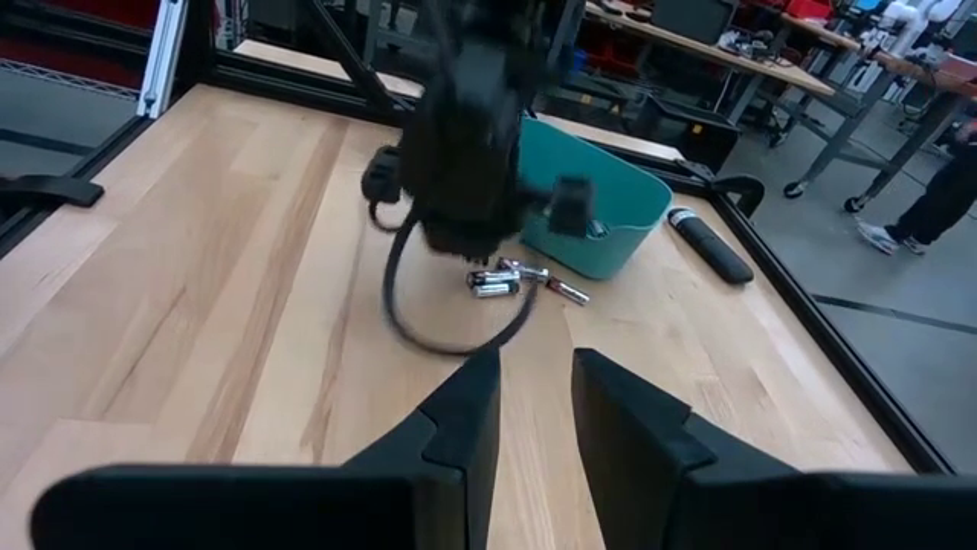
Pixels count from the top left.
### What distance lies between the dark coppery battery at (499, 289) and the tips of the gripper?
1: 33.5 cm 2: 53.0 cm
1

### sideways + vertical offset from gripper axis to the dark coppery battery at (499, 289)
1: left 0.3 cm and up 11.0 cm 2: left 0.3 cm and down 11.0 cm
2

